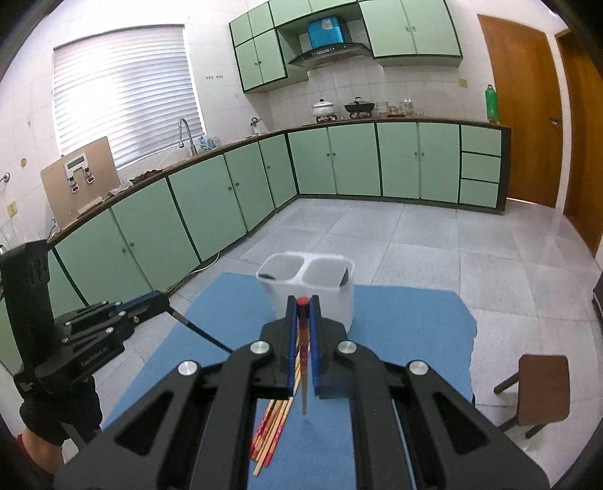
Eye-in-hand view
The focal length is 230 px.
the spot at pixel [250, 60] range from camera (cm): 190
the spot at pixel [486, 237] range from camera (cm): 127
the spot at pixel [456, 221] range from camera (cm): 153
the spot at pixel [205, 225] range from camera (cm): 157
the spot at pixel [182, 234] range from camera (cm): 142
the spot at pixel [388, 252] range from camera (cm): 140
